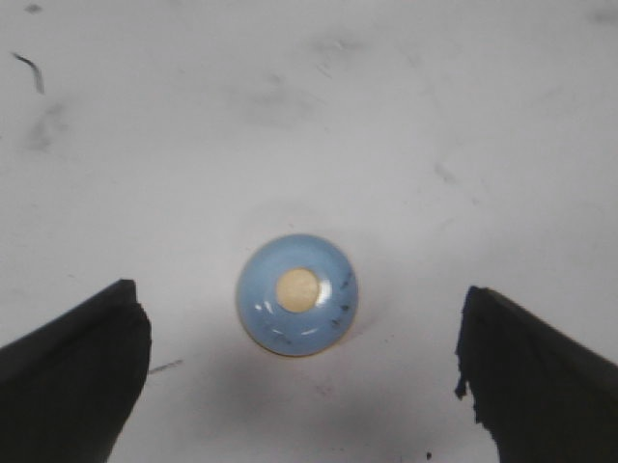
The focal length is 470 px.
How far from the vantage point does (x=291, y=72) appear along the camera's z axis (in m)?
0.284

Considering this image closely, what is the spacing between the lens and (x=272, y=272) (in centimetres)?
22.3

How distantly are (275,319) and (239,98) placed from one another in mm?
133

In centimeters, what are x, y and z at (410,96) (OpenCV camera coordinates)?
(6.0, -6.7, 28.2)

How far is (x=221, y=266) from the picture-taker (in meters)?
0.250

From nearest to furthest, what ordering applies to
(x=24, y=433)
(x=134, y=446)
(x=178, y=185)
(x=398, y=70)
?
(x=24, y=433) < (x=134, y=446) < (x=178, y=185) < (x=398, y=70)

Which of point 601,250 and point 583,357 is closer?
point 583,357

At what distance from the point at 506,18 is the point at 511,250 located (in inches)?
5.88

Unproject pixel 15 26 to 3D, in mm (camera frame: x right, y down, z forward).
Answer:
(-175, -110, 284)

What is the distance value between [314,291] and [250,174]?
82 mm

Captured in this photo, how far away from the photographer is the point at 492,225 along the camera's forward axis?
26.3 cm

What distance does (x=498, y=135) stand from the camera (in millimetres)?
276

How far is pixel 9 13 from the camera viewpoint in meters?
0.287

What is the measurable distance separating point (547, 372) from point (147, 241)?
8.43 inches

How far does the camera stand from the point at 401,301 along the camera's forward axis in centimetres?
25.0

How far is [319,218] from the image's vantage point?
0.260 metres

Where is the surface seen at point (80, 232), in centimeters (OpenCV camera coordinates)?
(-12.1, 1.2, 25.1)

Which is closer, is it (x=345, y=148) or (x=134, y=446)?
(x=134, y=446)

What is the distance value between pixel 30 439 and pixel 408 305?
0.203 meters

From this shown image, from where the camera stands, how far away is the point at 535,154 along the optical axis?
0.274 m

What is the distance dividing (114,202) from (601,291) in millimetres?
266

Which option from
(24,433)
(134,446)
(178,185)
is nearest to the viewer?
(24,433)

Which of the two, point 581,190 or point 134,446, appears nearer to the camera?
point 134,446
